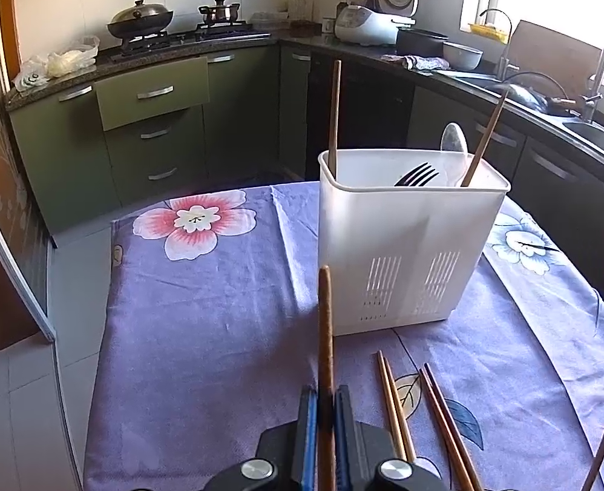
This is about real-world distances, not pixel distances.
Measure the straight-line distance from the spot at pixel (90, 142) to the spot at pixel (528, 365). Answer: The real-world distance between the spot at pixel (90, 142) and the spot at pixel (528, 365) is approximately 1698 mm.
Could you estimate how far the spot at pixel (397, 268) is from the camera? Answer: Measured from the camera, the spot at pixel (397, 268) is 287 mm away.
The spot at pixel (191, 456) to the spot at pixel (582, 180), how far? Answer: A string stretched from the spot at pixel (191, 456) to the spot at pixel (582, 180) would measure 878 mm.
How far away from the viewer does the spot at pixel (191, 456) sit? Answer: The depth of the spot at pixel (191, 456) is 240 mm.
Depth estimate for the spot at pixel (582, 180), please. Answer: The range from the camera to the spot at pixel (582, 180) is 653 mm.
